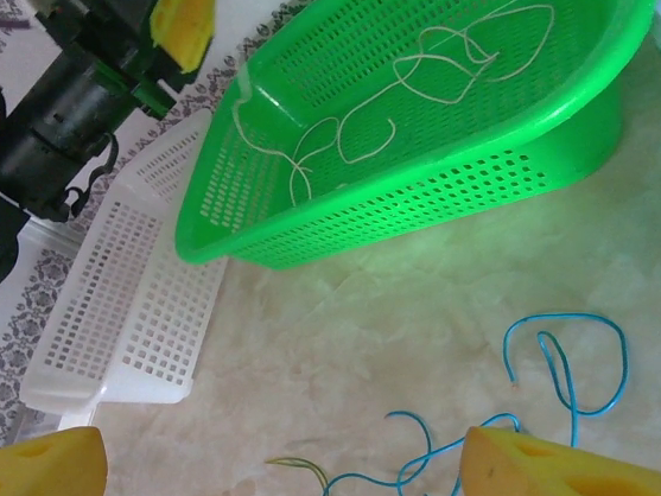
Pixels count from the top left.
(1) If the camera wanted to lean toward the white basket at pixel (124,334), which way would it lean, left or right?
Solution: left
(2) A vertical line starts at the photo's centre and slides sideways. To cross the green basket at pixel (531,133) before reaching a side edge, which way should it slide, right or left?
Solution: right
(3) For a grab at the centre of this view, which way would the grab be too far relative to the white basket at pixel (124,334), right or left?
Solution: right
